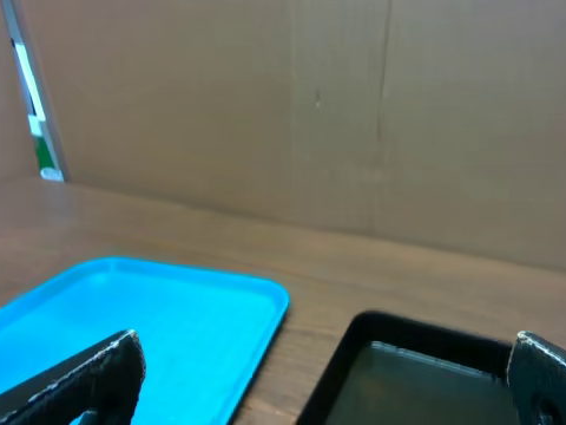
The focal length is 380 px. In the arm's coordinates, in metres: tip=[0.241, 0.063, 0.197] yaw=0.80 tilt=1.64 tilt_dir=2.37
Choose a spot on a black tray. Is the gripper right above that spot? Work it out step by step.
Black tray: at (422, 366)
Where the gripper would land: below the image
Gap right in the image ≈ 0.101 m
Gap up in the image ≈ 0.216 m
Image right, in the arm's axes = (cos(yaw), sin(yaw)) = (cos(0.80), sin(0.80)) = (0.697, 0.717)
Image up, in the arm's axes = (-sin(yaw), cos(yaw)) = (-0.717, 0.697)
Move = gap right · image right + gap up · image up = 0.101 · (0.697, 0.717) + 0.216 · (-0.717, 0.697) = (-0.084, 0.223) m
New position = tip + move = (0.241, 0.063) + (-0.084, 0.223) = (0.157, 0.286) m
Length of the move = √((-0.084)² + 0.223²) = 0.238 m
Lined up (within 0.02 m)? 0.238 ≥ 0.02, so no
